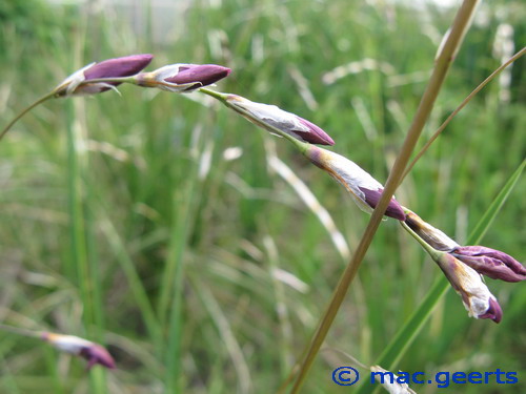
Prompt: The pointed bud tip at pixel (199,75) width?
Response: 4 millimetres.

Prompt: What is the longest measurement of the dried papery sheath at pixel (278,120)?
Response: 22 millimetres.

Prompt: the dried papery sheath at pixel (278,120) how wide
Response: 5 millimetres.

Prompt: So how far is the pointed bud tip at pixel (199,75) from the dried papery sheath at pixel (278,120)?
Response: 18 millimetres.

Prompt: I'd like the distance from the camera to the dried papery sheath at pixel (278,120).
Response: 156 millimetres.

